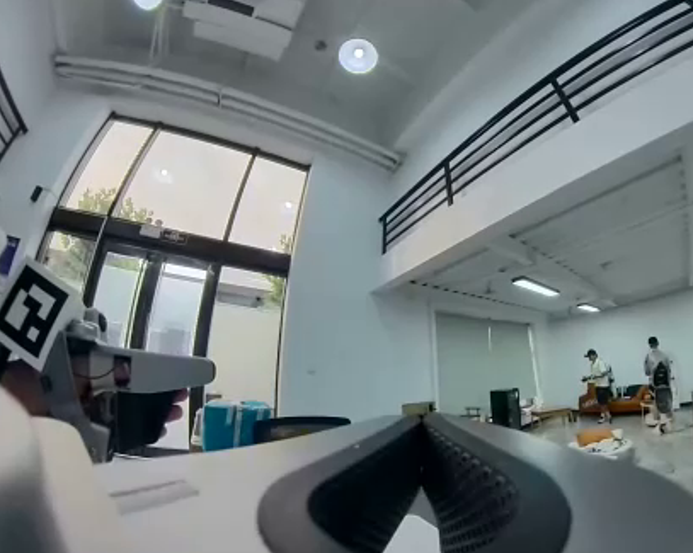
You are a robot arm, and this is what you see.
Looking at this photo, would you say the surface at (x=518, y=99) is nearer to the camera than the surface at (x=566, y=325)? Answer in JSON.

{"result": true}

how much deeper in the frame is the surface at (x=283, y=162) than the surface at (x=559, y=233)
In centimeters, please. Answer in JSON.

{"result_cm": 210}

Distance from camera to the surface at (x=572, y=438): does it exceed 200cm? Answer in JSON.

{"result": true}

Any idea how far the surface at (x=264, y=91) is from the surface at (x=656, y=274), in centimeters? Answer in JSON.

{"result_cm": 702}

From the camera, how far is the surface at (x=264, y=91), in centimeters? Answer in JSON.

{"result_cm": 369}

